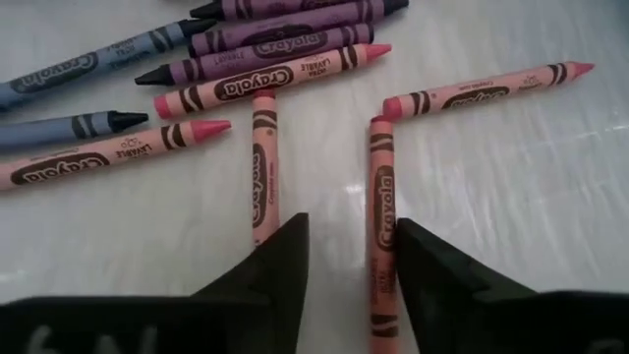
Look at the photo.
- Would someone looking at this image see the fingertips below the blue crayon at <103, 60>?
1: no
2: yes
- 2
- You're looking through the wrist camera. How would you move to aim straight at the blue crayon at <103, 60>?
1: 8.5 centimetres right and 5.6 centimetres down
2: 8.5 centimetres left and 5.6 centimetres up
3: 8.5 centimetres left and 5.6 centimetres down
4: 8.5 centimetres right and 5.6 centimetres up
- 2
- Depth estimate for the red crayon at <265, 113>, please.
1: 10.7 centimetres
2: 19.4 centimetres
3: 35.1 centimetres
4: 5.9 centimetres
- 1
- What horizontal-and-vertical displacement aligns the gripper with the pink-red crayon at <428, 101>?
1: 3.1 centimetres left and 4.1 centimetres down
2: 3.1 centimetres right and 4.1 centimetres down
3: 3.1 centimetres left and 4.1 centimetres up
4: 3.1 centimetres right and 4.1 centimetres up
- 4
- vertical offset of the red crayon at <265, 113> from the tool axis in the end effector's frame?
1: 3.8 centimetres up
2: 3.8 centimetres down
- 1
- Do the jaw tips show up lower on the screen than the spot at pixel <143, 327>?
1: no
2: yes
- 1
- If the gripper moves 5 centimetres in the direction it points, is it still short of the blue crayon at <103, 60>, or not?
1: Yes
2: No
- 2
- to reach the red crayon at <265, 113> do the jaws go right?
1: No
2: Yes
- 1
